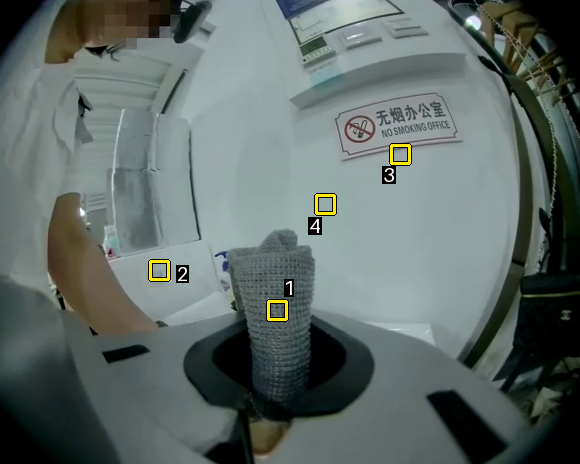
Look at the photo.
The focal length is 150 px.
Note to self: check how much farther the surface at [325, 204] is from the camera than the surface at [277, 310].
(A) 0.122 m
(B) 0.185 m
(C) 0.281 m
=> (C)
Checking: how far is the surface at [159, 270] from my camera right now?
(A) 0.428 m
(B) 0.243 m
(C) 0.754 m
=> (A)
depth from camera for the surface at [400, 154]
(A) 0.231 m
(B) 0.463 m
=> (A)
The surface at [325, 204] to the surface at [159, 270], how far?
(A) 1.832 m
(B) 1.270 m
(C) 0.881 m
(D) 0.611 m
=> (D)
